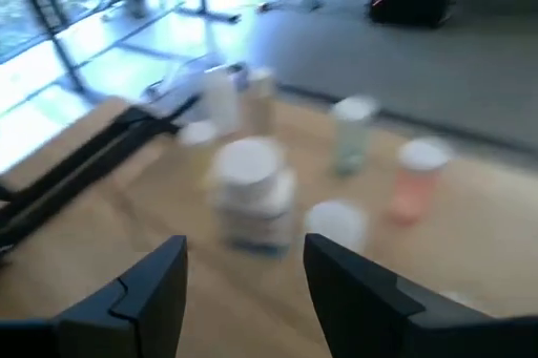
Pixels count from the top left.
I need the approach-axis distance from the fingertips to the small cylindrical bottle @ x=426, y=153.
112mm
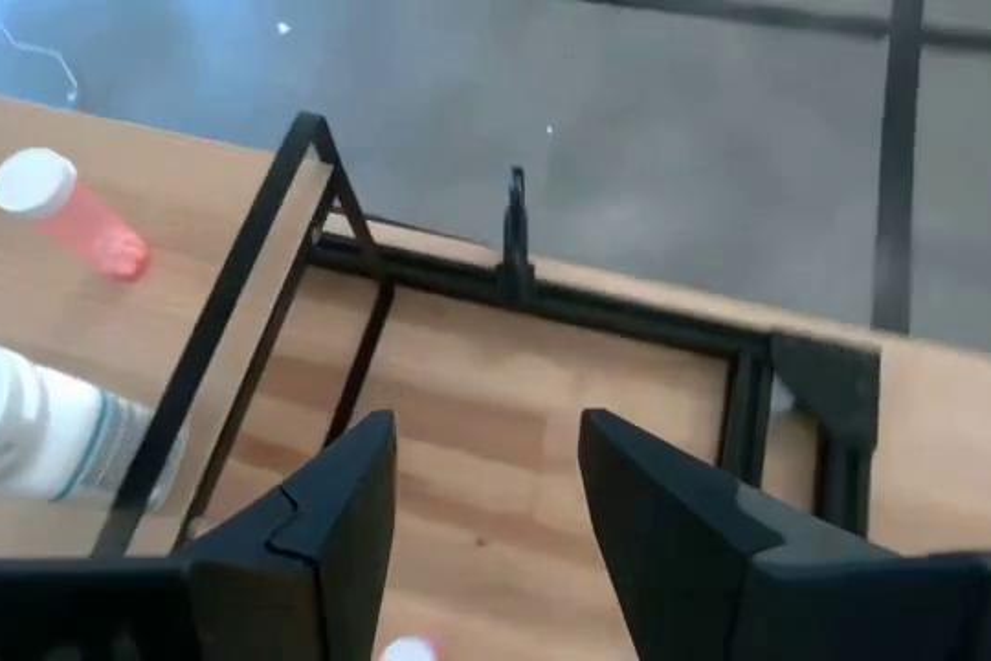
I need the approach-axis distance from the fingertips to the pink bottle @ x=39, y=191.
112mm
